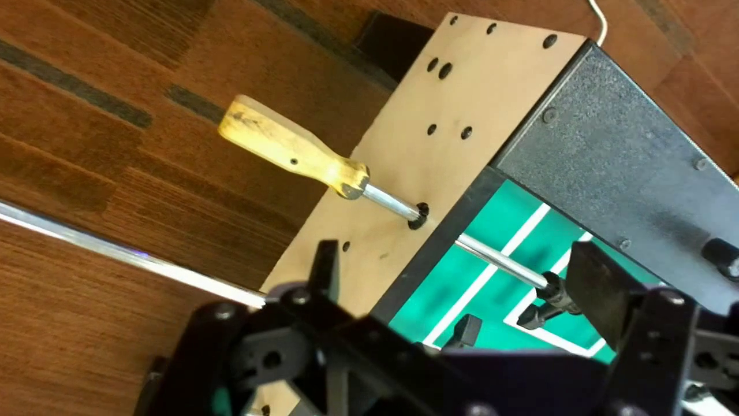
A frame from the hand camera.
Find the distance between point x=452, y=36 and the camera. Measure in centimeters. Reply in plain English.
Close to 53.8 cm.
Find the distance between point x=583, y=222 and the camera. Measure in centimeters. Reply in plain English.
Close to 40.8 cm.
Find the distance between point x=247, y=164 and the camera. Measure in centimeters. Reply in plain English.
Close to 127.6 cm.
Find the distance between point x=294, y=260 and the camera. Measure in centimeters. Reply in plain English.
Close to 65.0 cm.
